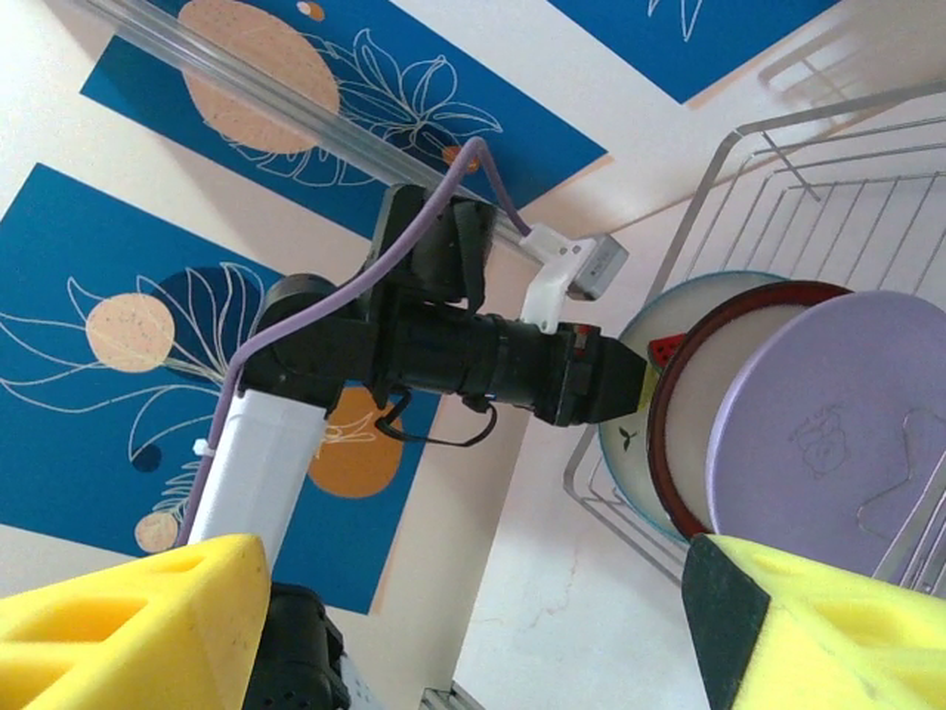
### Would it be wrong to say the part of the speckled plate at (674,311) is in the left half of the picture?
a: yes
b: no
a

### Splitting the image down the middle, would the left piece hold less or more of the lilac plate at (829,435) than the right piece?
a: less
b: more
a

